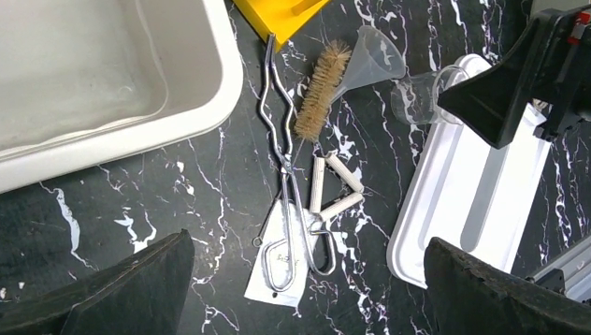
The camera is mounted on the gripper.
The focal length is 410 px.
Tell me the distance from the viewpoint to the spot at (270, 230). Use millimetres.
384mm.
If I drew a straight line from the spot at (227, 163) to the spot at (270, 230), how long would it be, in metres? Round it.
0.08m.
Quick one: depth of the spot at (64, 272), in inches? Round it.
12in.
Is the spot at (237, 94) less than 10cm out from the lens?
No.
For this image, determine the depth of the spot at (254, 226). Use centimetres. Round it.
38cm.
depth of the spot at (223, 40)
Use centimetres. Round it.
21cm.
